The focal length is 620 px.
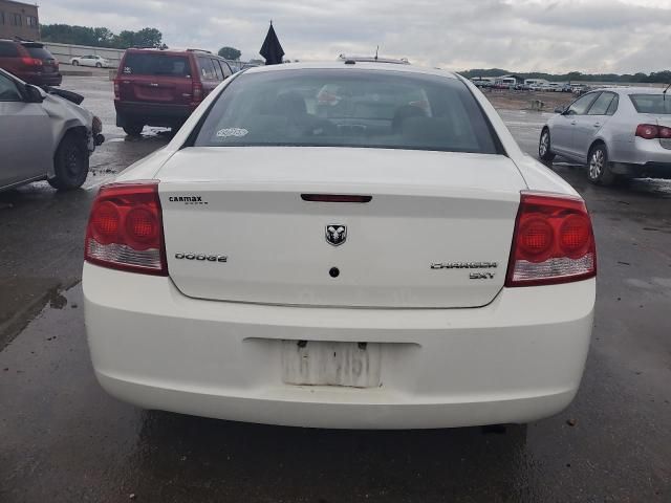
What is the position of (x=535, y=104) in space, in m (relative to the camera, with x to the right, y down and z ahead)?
(11.31, -8.34, 35.06)

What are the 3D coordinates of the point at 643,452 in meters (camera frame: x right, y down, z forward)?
(1.35, 0.88, 2.72)

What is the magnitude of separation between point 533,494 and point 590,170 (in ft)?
28.8

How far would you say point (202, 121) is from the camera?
9.99ft

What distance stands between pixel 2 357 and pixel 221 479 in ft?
5.62

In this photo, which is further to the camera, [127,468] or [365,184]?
[127,468]

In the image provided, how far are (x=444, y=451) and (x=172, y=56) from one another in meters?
12.9

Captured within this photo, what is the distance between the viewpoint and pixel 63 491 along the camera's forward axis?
232cm

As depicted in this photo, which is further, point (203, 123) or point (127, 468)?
point (203, 123)

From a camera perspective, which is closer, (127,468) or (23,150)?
(127,468)

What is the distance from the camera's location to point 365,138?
2.85 metres

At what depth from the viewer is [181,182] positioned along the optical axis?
2.16 metres

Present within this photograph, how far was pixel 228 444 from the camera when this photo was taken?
2.64 meters

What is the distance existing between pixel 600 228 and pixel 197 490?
19.3ft

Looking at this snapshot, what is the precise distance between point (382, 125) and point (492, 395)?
4.62 ft

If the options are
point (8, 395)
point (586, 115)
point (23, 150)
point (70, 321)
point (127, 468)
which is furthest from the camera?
point (586, 115)

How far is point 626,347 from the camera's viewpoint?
3.82 m

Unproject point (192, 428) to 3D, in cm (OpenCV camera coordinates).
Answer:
(-64, 79, 275)

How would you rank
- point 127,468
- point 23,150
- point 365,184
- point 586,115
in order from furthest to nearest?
point 586,115, point 23,150, point 127,468, point 365,184

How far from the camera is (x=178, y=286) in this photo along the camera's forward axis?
2.17 m

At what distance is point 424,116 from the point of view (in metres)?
3.02

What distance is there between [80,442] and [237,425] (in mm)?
663

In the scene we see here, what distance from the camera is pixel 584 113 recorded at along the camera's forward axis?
1093 centimetres
